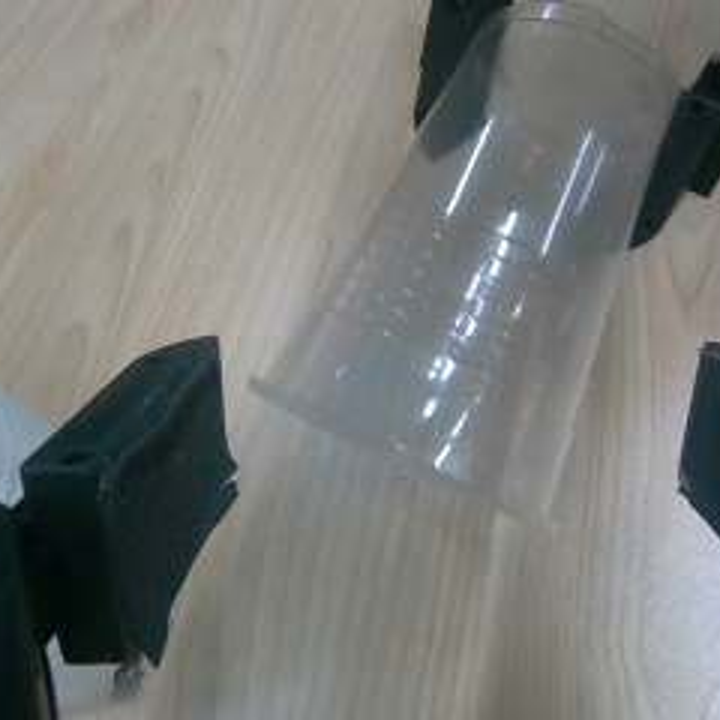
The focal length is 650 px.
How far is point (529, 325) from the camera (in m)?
0.124
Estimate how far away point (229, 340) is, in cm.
23.7
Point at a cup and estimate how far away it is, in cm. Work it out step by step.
Position in the image: (433, 367)
Endpoints: (397, 460), (628, 36)
Apparent size = √((628 − 397)² + (460 − 36)²) = 483 px
Real size ≈ 9.5 cm
Distance from the camera = focal length × real size ÷ apparent size = 650 × 9.5 ÷ 483 = 12.8 cm
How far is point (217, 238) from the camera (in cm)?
26.4
